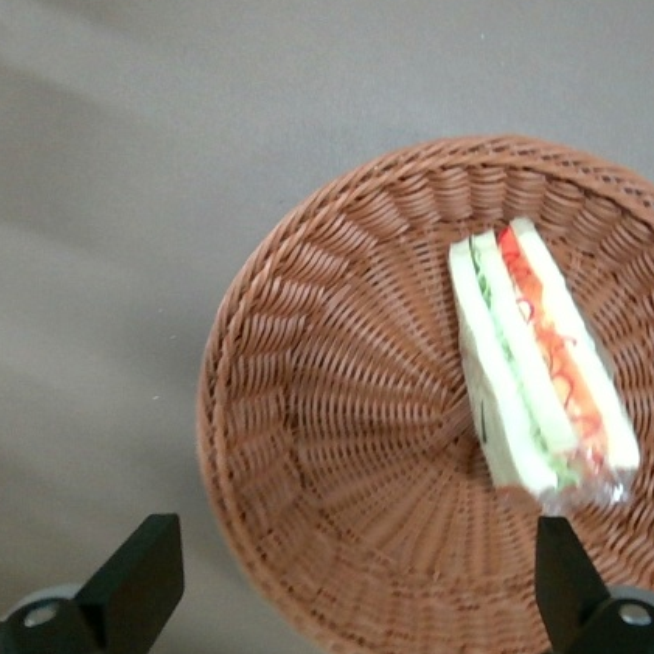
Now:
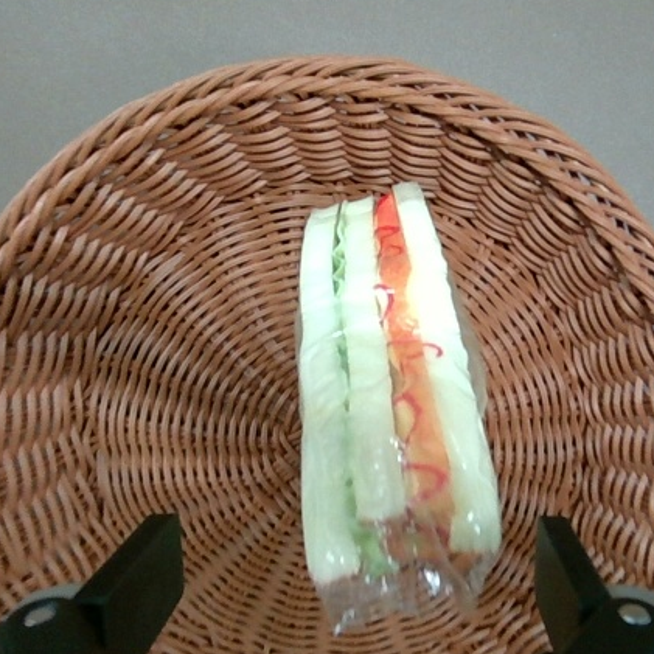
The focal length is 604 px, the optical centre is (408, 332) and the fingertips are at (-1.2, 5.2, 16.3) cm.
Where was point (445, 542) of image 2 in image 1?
[599, 464]
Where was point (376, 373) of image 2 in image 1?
[534, 360]
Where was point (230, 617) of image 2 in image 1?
[406, 553]
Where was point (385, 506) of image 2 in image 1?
[565, 444]
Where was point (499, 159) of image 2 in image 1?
[590, 197]
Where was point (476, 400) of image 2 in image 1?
[605, 372]
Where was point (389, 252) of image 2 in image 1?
[519, 273]
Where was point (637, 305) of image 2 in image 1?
out of view
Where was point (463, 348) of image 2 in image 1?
[590, 337]
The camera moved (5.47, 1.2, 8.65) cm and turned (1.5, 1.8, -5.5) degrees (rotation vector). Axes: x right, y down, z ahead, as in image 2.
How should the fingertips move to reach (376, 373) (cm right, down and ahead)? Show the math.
Match in image 1: (534, 360)
Lens distortion: small
Without the rotation = (534, 360) rotated by (-1.5, -1.8, 5.5) degrees = (511, 387)
Disparity in x = 511 - 376 = 135 px
Pixels from centre = 511 - 408 = 103 px
Depth = (focal length × move right - pixels from centre × move ahead) / disparity = (604 × 5.47 - 103 × 8.65) / 135 = (3303.88 - 890.95) / 135 = 2412.93 / 135 = 17.9 cm
Right of the camera = (x - centre x) × depth / focal length = (376 - 408) × 17.9 / 604 = -0.9 cm
Down from the camera = (y - centre y) × depth / focal length = (373 - 332) × 17.9 / 604 = 1.2 cm
Offset = (right, down, depth) - fingertips = (-0.9, 1.2, 17.9) - (-1.2, 5.2, 16.3) = (0.3, -4.0, 1.6) cm
Between the fingers? no
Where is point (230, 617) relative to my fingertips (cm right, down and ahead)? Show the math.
Match in image 1: (406, 553)
Lens distortion: small
Without the rotation = (406, 553) rotated by (-1.5, -1.8, 5.5) degrees = (365, 569)
Disparity in x = 365 - 230 = 135 px
Pixels from centre = 365 - 408 = -43 px
Depth = (focal length × move right - pixels from centre × move ahead) / disparity = (604 × 5.47 - (-43) × 8.65) / 135 = (3303.88 - (-371.95)) / 135 = 3675.83 / 135 = 27.2 cm
Right of the camera = (x - centre x) × depth / focal length = (230 - 408) × 27.2 / 604 = -8.0 cm
Down from the camera = (y - centre y) × depth / focal length = (617 - 332) × 27.2 / 604 = 12.8 cm
Offset = (right, down, depth) - fingertips = (-8.0, 12.8, 27.2) - (-1.2, 5.2, 16.3) = (-6.8, 7.6, 10.9) cm
Between the fingers? no
